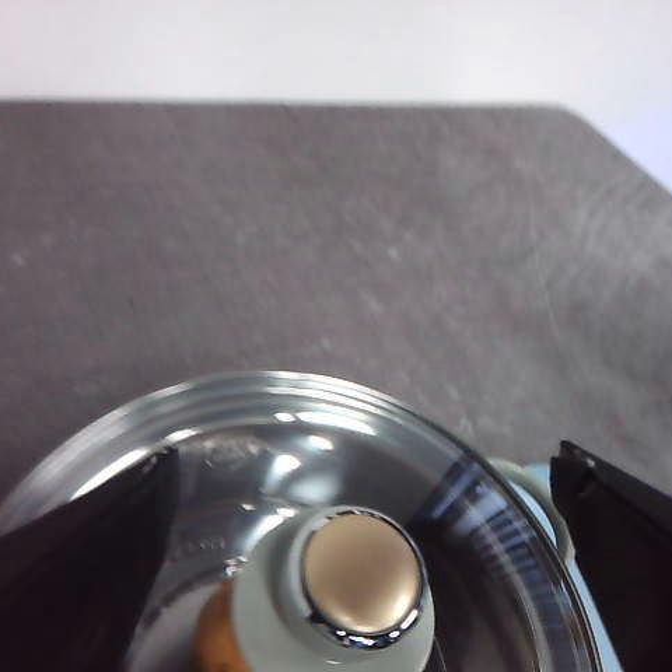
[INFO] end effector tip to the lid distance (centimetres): 20.9
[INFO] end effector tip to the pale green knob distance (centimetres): 8.8
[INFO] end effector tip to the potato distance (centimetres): 19.6
